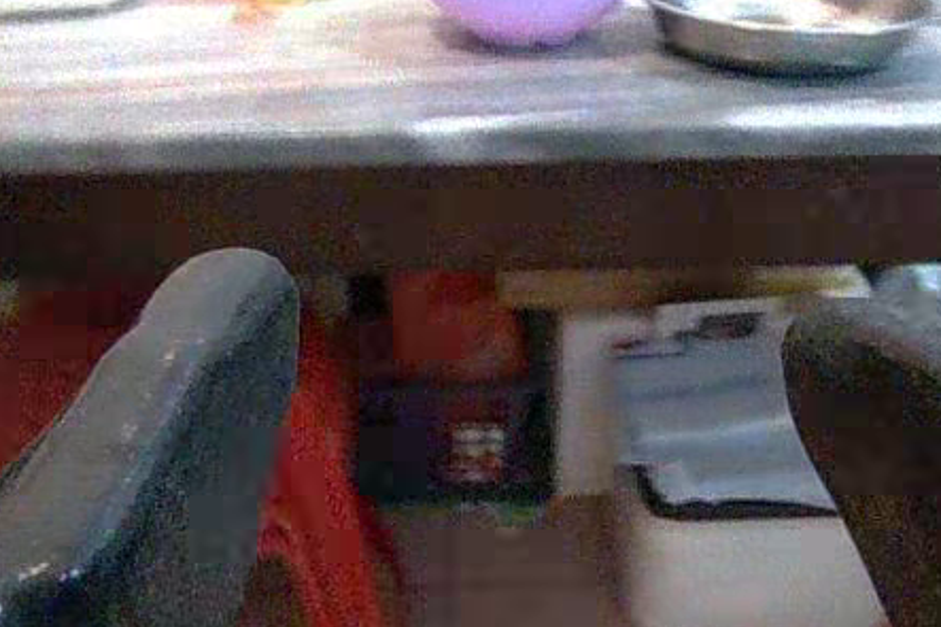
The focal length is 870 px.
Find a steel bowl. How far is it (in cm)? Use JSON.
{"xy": [842, 7], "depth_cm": 49.9}
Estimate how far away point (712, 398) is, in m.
0.894
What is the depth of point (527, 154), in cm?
38.3
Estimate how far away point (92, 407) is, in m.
0.067
